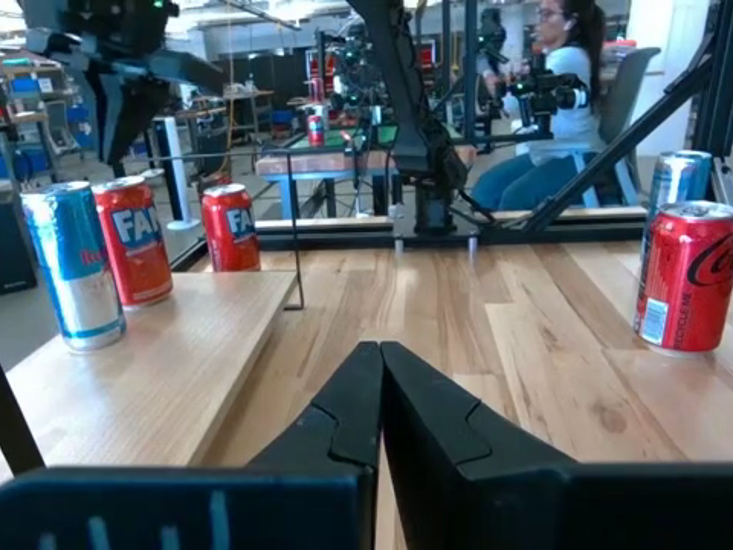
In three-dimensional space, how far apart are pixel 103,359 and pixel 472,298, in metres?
0.387 metres
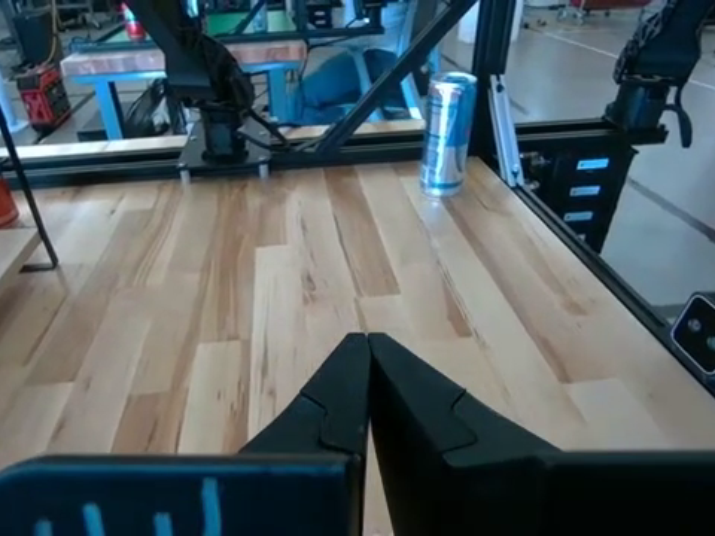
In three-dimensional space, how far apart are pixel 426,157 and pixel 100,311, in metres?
0.404 metres
